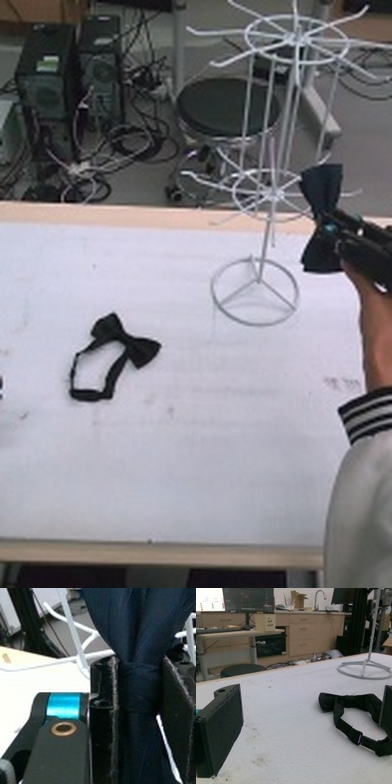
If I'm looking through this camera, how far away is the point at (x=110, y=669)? 100 mm
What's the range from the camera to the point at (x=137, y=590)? 101 mm
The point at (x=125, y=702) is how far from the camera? 98 mm
